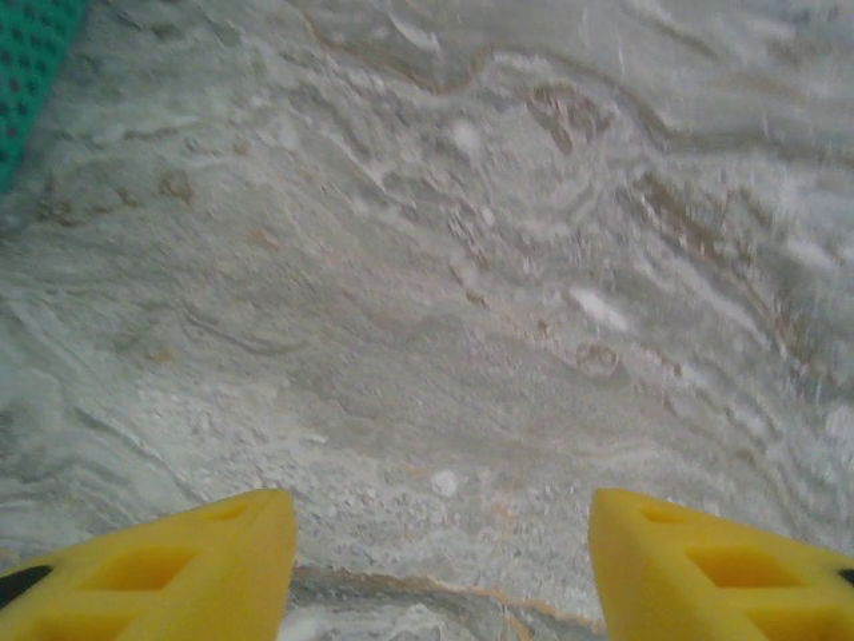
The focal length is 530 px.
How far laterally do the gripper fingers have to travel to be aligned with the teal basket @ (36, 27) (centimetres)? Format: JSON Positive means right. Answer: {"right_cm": -15.4}
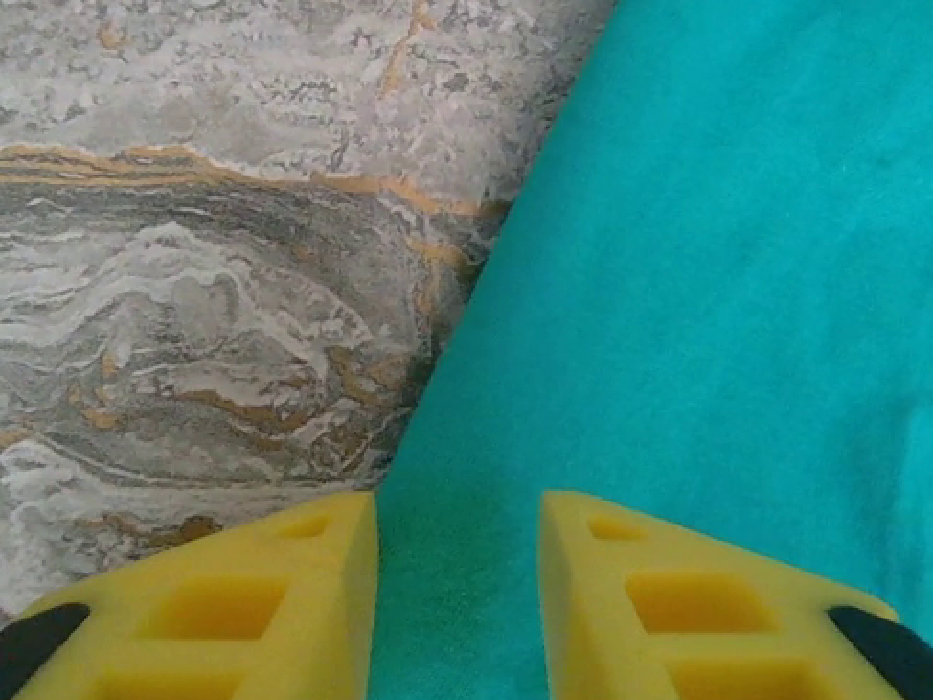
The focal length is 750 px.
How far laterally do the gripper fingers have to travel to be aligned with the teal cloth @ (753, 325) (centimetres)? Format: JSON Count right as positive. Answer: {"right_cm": 4.3}
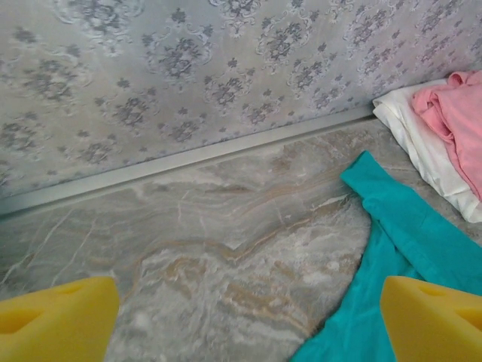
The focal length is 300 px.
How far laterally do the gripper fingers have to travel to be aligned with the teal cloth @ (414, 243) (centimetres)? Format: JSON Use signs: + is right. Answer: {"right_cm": 23.6}
